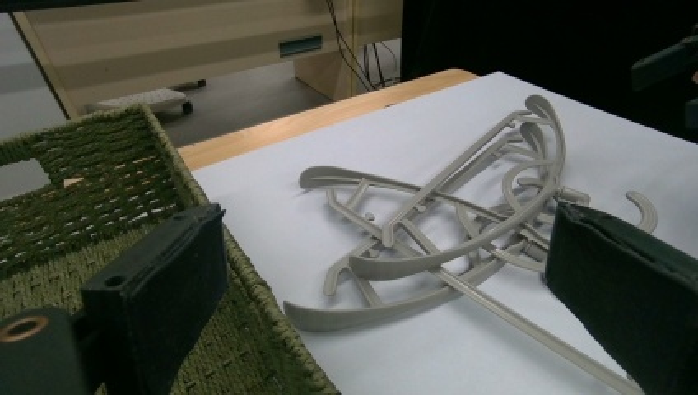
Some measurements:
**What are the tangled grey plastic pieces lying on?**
a white sheet on the table

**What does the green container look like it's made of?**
It looks like woven cord or straw-like fiber.

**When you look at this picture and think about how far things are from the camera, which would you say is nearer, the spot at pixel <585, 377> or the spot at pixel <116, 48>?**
The spot at pixel <585, 377>, I think.

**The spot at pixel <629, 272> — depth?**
The depth is 0.068m.

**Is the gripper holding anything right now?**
No, the jaws are open and nothing is gripped between them.

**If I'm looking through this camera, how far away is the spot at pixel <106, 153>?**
I'd estimate 0.301m.

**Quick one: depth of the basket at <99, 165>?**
The depth is 0.303m.

